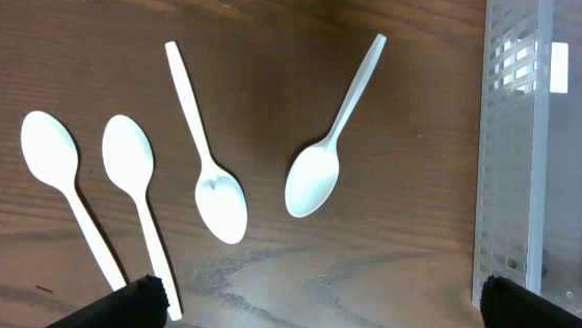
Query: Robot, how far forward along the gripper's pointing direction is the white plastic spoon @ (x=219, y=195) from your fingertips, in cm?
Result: 16.7
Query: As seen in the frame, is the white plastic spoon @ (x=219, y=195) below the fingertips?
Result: no
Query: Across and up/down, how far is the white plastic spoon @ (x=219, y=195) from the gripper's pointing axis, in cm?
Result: left by 8.1, down by 6.2
